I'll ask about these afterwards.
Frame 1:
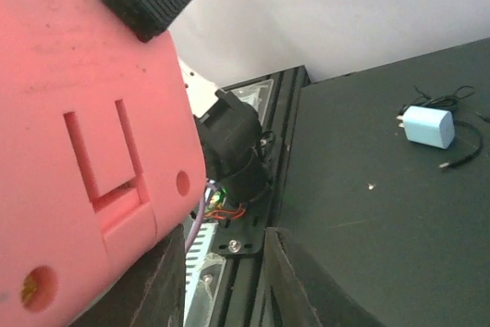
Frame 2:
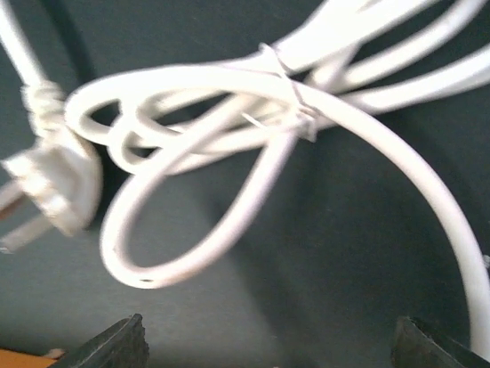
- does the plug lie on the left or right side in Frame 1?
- Right.
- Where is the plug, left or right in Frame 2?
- Left.
